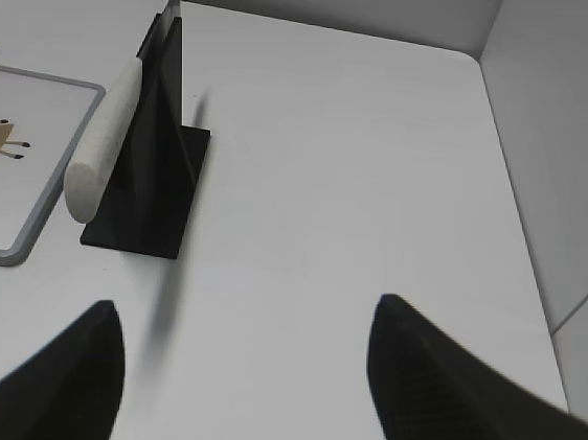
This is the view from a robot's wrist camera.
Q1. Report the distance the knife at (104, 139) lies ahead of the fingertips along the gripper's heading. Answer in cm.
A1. 17.7

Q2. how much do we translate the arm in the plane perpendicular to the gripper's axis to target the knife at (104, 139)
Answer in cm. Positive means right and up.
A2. (-7.6, +0.3)

